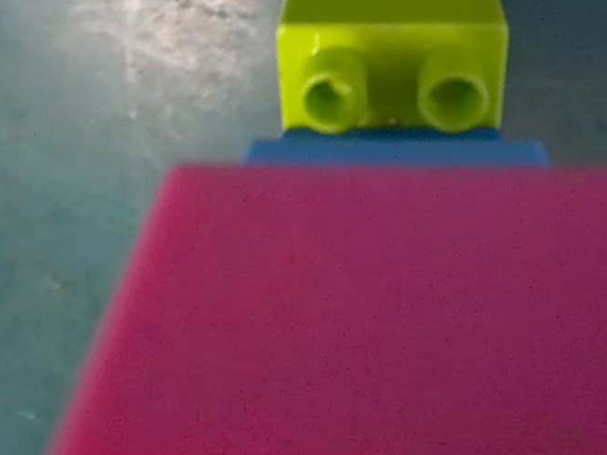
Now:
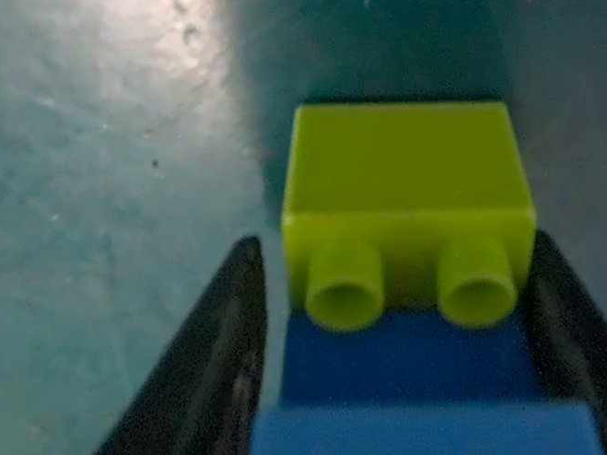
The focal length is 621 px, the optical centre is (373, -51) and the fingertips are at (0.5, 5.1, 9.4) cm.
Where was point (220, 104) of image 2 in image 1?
out of view
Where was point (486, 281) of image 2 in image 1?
[462, 81]
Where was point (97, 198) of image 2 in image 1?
[119, 33]
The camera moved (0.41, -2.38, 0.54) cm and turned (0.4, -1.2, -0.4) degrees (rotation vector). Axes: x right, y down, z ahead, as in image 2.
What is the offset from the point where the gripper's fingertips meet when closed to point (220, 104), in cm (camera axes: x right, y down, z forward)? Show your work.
Same point in image 1: out of view, so can't triangulate
Depth by eye ≈ 9.3 cm
Right of the camera = (x - centre x) × depth / focal length = (220 - 373) × 9.3 / 621 = -2.3 cm
Down from the camera = (y - centre y) × depth / focal length = (104 - (-51)) × 9.3 / 621 = 2.3 cm
From the fingertips = (right, down, depth) - fingertips = (-2.3, 2.3, 9.3) - (0.5, 5.1, 9.4) = (-2.8, -2.8, -0.1) cm
Between the fingers? no
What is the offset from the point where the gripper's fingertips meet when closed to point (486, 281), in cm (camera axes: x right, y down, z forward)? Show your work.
Same point in image 1: (462, 81)
Lens distortion: small
Corrected for the turn = (462, 81) rotated by (-0.4, 1.2, 0.4) degrees = (475, 87)
Disparity in y = 87 - 281 = -194 px
Pixels from centre = 87 - (-51) = 138 px
Depth = (focal length × move down - pixels from centre × move ahead) / disparity = (621 × (-2.38) - 138 × 0.54) / (-194) = (-1477.98 - 74.52) / (-194) = -1552.5 / (-194) = 8.0 cm
Right of the camera ≈ 1.5 cm
Down from the camera ≈ 4.0 cm
From the fingertips = (right, down, depth) - fingertips = (1.5, 4.0, 8.0) - (0.5, 5.1, 9.4) = (1.0, -1.1, -1.4) cm
Between the fingers? maybe
